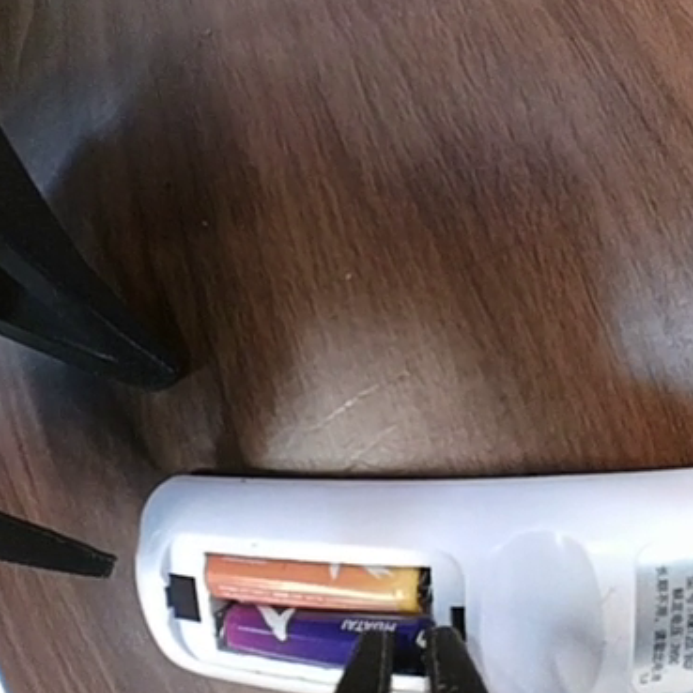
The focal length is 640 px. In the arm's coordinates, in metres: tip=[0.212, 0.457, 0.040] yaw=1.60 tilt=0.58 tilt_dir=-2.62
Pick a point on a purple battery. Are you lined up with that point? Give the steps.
Purple battery: at (286, 633)
Spot straight below the gripper: (420, 641)
Offset right in the image ≈ -0.026 m
Offset up in the image ≈ -0.002 m
Image right, in the arm's axes = (cos(yaw), sin(yaw)) = (cos(1.60), sin(1.60)) = (-0.029, 1.000)
Image up, in the arm's axes = (-sin(yaw), cos(yaw)) = (-1.000, -0.029)
Move = offset right × image right + offset up × image up = -0.026 × (-0.029, 1.000) + (-0.002) × (-1.000, -0.029) = (0.003, -0.026) m
Target = tip + move = (0.212, 0.457) + (0.003, -0.026) = (0.215, 0.431) m
Length of the move = √(0.003² + (-0.026)²) = 0.026 m
Lined up (within 0.02 m)? 0.026 ≥ 0.02, so no
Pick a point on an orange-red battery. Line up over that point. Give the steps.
Orange-red battery: at (286, 583)
Spot straight below the gripper: (420, 641)
Offset right in the image ≈ -0.026 m
Offset up in the image ≈ 0.008 m
Image right, in the arm's axes = (cos(yaw), sin(yaw)) = (cos(1.60), sin(1.60)) = (-0.029, 1.000)
Image up, in the arm's axes = (-sin(yaw), cos(yaw)) = (-1.000, -0.029)
Move = offset right × image right + offset up × image up = -0.026 × (-0.029, 1.000) + 0.008 × (-1.000, -0.029) = (-0.007, -0.026) m
Target = tip + move = (0.212, 0.457) + (-0.007, -0.026) = (0.205, 0.431) m
Length of the move = √((-0.007)² + (-0.026)²) = 0.027 m
Lined up already (within 0.02 m)? 0.027 ≥ 0.02, so no
